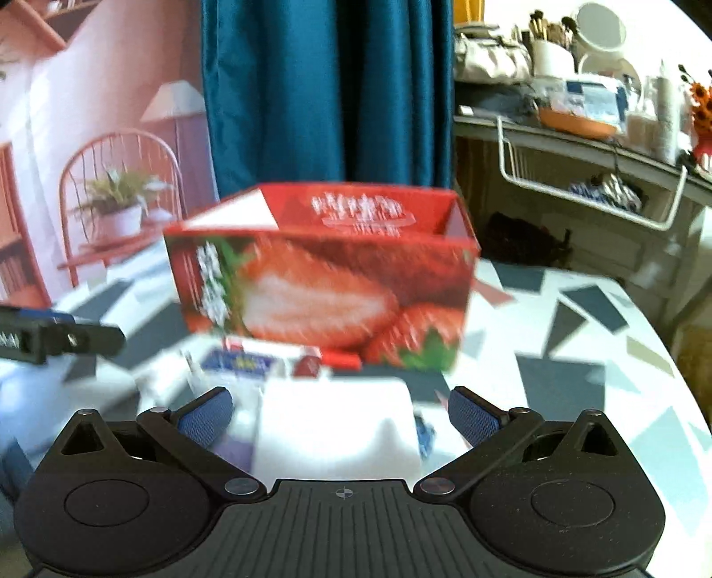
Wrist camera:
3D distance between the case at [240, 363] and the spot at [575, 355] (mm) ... 352
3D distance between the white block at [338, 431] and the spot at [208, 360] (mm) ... 145
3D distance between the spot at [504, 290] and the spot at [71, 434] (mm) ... 494
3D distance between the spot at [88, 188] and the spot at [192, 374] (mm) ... 871
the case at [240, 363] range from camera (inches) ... 11.1
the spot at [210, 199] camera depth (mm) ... 1013
